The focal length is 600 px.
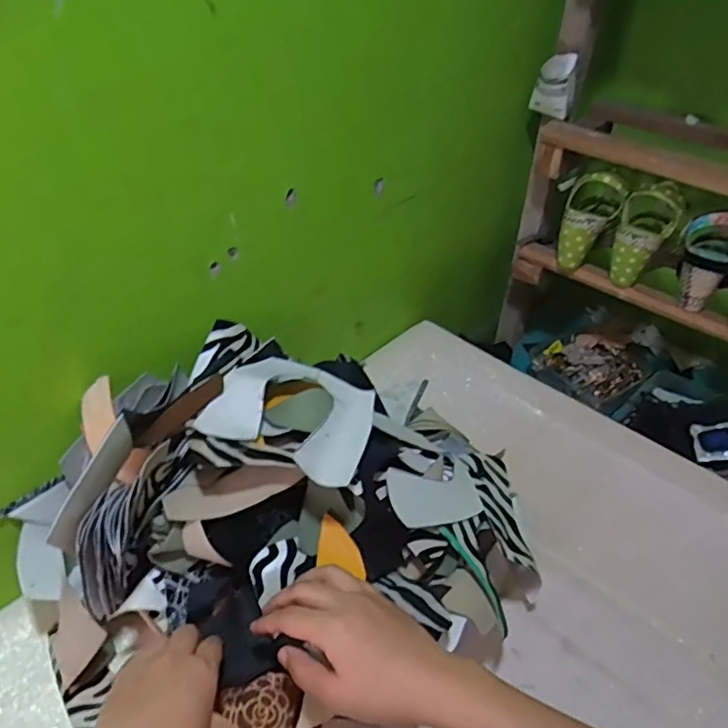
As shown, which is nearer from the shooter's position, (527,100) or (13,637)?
(13,637)

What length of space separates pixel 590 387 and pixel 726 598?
41.0 centimetres

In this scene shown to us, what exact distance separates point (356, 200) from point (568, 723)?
23.10 inches

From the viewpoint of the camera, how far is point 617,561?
2.253ft

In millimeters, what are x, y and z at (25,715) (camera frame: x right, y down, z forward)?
(-296, 307, 528)

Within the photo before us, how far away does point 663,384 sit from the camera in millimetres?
1010

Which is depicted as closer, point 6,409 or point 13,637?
point 6,409

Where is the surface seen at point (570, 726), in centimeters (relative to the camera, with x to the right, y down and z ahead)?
(12.2, 21.5, 35.7)

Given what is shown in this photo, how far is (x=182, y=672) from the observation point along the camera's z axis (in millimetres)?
373

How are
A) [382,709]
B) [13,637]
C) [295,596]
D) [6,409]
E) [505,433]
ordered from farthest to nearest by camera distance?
[505,433], [13,637], [6,409], [295,596], [382,709]

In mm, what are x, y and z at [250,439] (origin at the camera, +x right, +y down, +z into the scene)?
(-94, 62, 497)

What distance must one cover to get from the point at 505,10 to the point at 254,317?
1.725ft

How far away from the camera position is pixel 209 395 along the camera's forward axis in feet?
1.74

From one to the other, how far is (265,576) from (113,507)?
13.0 centimetres

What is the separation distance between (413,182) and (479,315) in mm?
414

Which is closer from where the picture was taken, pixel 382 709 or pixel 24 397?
pixel 382 709

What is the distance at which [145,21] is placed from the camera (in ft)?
1.51

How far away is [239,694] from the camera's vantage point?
440mm

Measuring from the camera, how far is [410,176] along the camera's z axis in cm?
80.0

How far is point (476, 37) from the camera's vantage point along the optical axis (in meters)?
0.79

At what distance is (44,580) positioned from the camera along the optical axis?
0.53 m

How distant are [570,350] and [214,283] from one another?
26.67 inches

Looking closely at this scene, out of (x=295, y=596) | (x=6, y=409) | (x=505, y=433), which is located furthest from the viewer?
(x=505, y=433)
